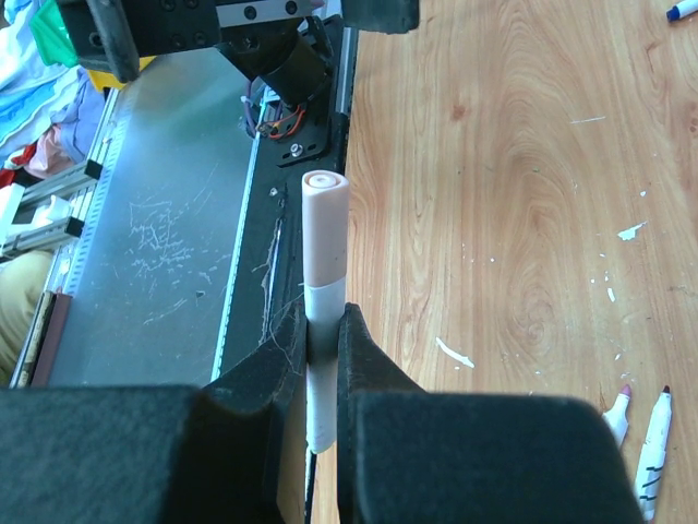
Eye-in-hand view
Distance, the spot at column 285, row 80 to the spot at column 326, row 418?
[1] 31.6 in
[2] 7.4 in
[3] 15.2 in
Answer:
[3]
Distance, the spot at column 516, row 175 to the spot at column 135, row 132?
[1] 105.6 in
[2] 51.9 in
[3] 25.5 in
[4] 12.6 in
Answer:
[3]
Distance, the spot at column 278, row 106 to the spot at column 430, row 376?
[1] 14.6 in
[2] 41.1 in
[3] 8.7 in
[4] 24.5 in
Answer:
[1]
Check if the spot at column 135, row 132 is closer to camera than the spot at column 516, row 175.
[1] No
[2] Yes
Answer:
[1]
